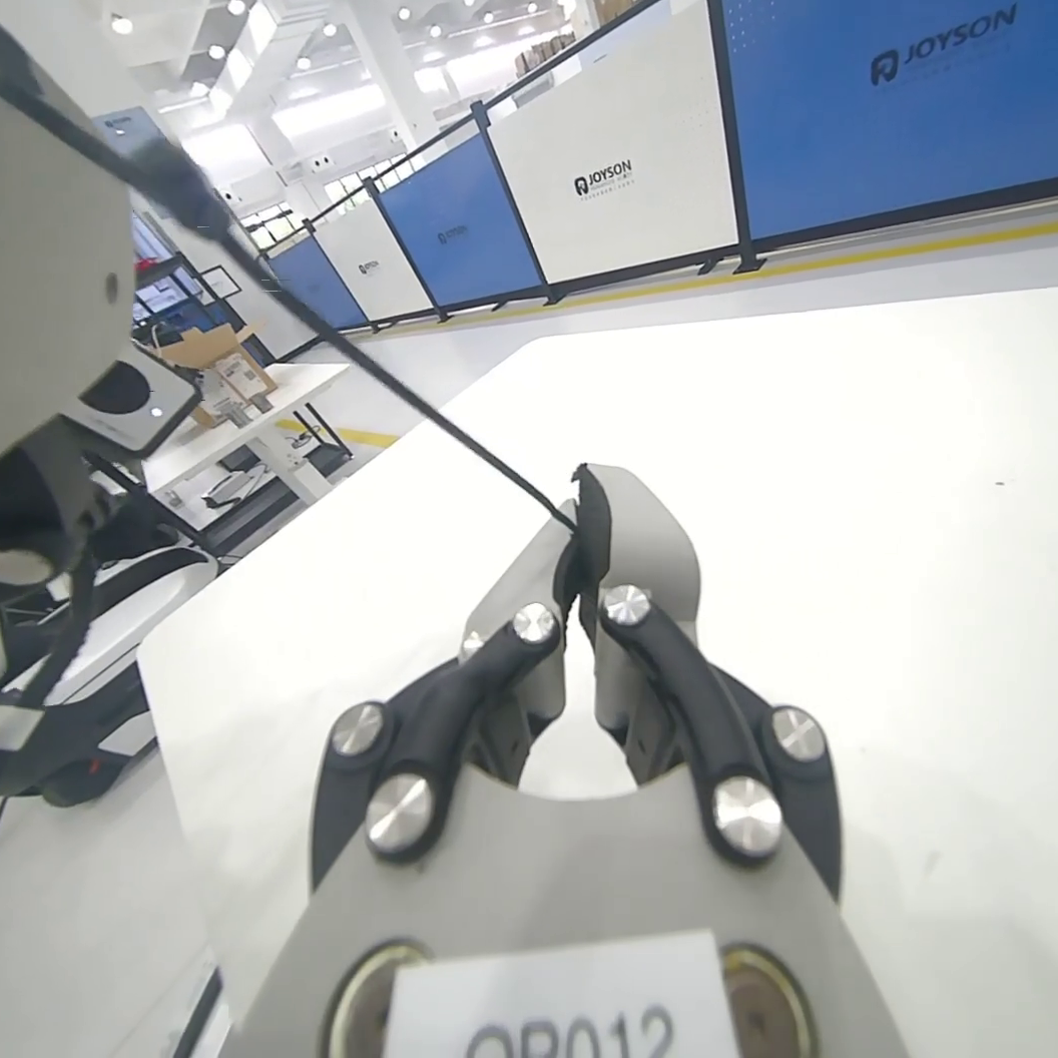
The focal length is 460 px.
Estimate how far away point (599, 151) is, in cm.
219.6
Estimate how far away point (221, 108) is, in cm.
422.0
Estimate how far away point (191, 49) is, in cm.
395.9
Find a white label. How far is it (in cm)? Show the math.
Location: (650, 997)
Edge pixels: (393, 994), (724, 994)
Apparent size = 724 - 393 = 331 px
True size ≈ 3.2 cm
Depth = focal length · true size / apparent size = 460 · 3.2 / 331 = 4.4 cm
